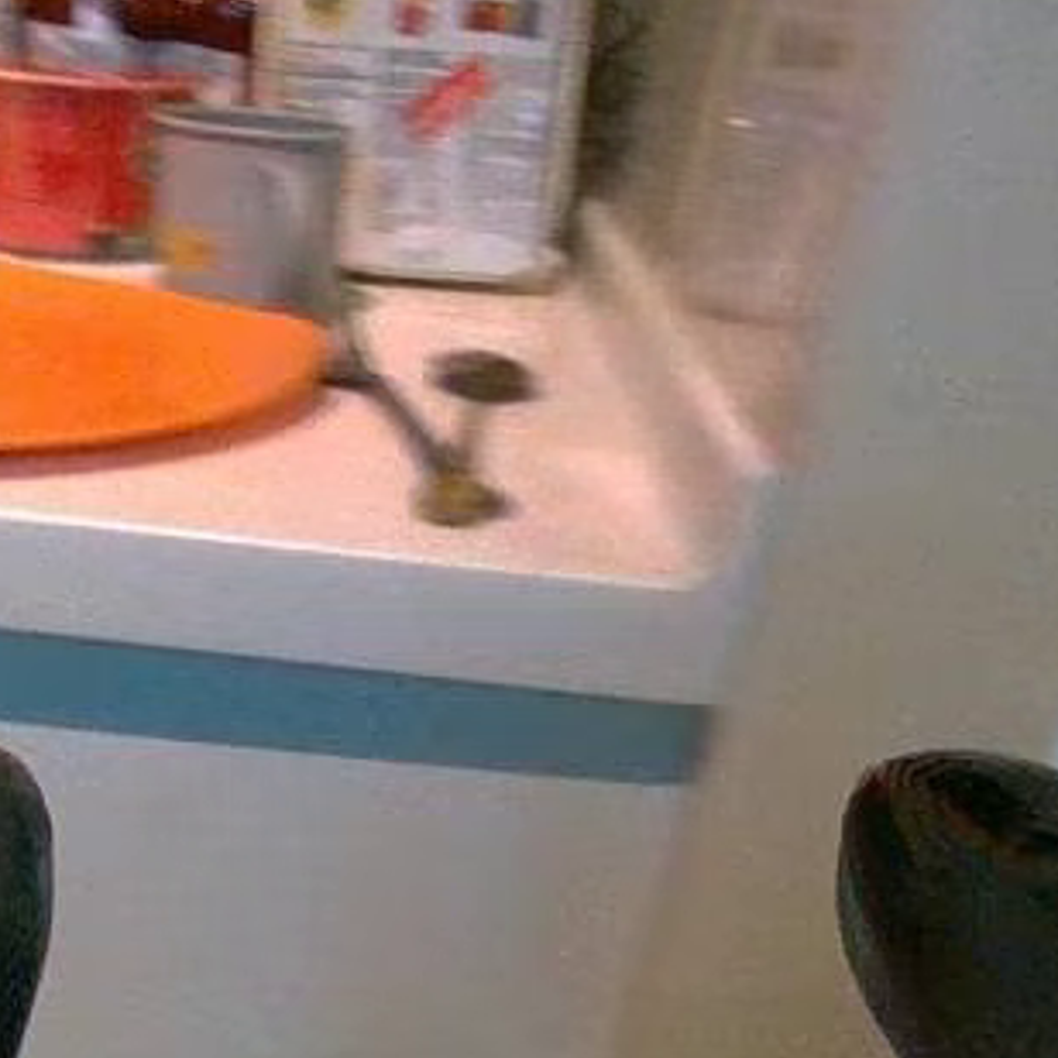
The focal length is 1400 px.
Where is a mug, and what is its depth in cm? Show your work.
Location: (238, 238)
Edges: (155, 209), (337, 217)
Size in pixels = sqrt((337 - 155)^2 + (217 - 209)^2) = 182 px
Actual size ≈ 7.7 cm
Depth = focal length * actual size / size in pixels = 1400 * 7.7 / 182 = 59.2 cm
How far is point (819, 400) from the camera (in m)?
0.346
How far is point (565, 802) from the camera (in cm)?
42.4
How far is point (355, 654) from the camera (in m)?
0.393
